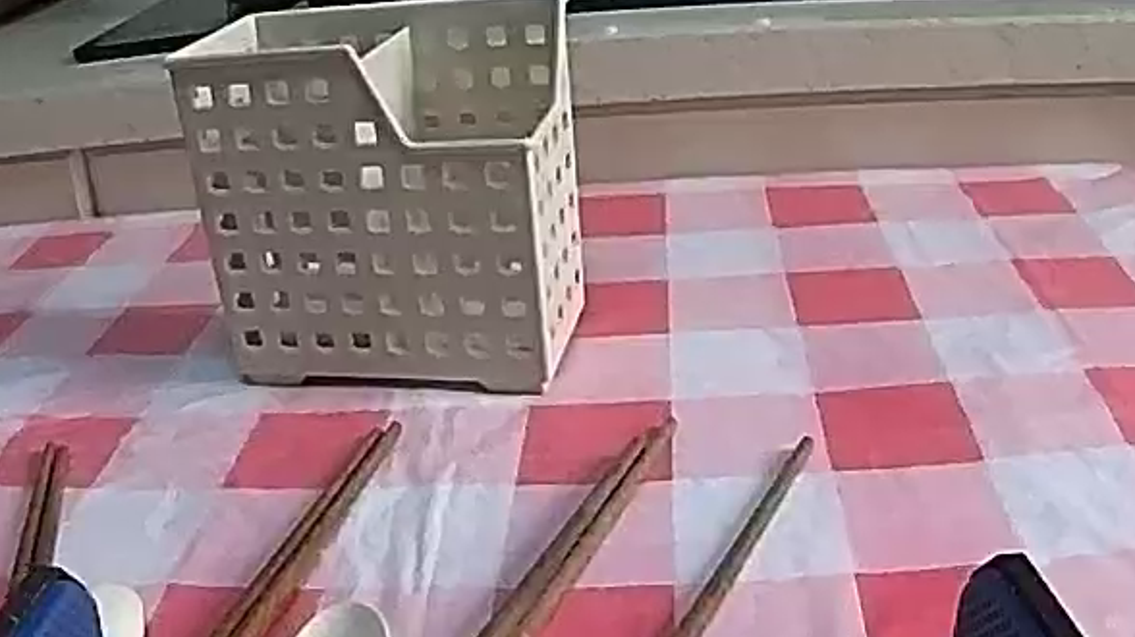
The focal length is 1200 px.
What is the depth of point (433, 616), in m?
0.357
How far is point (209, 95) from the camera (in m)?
0.455
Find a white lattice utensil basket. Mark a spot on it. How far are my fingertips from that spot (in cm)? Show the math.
Where the fingertips would meet: at (542, 596), depth ~ 12.9 cm
White lattice utensil basket: at (381, 155), depth ~ 44.8 cm
Ahead = object depth - fingertip depth = 44.8 - 12.9 = 31.9 cm
Right of the fingertips ~ -5.8 cm
Down from the fingertips ~ -7.9 cm
Distance = sqrt(ahead**2 + right**2 + down**2) = sqrt(31.9**2 + (-5.8)**2 + (-7.9)**2) = 33.4 cm
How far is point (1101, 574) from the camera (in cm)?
33.5
